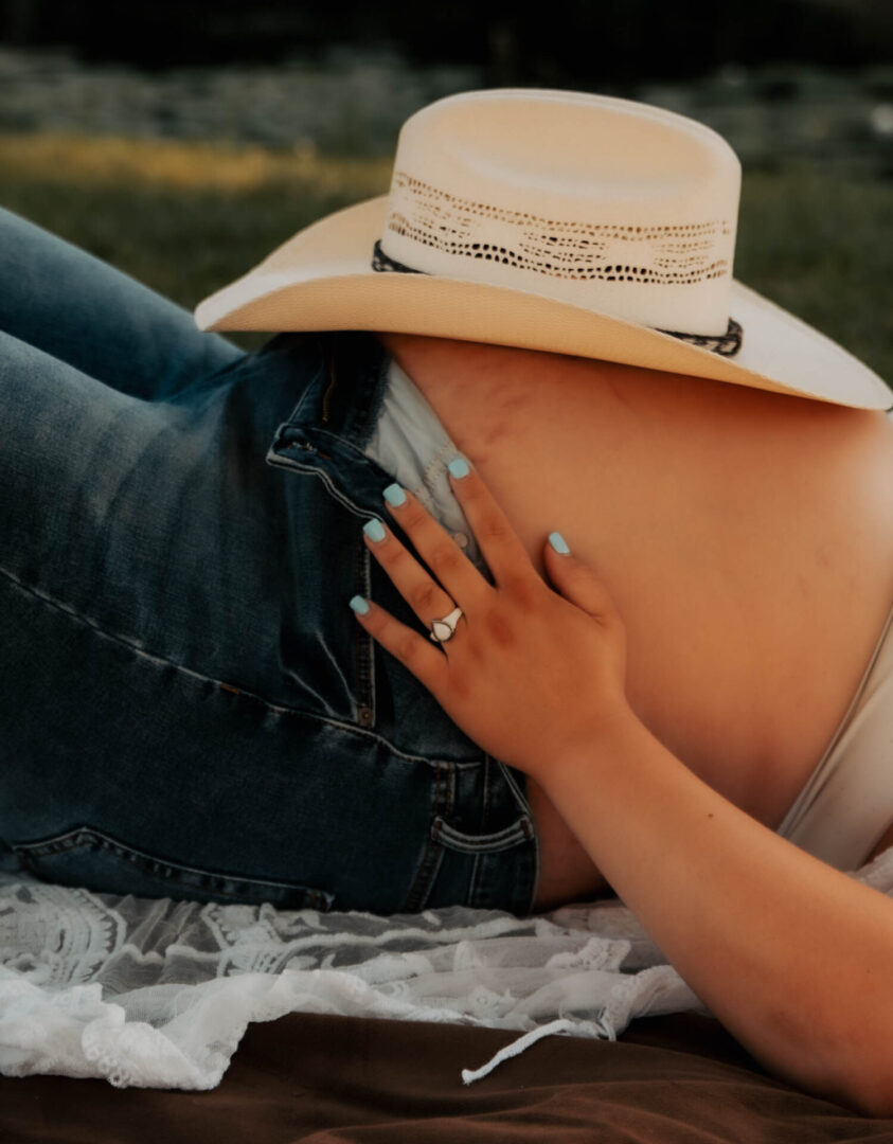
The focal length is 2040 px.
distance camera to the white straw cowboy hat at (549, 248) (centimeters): 109.2
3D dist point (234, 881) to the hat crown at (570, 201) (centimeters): 41.0
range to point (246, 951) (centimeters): 108.8
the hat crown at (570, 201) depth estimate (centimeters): 108.8
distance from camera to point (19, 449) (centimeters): 103.8
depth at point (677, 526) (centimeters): 106.6
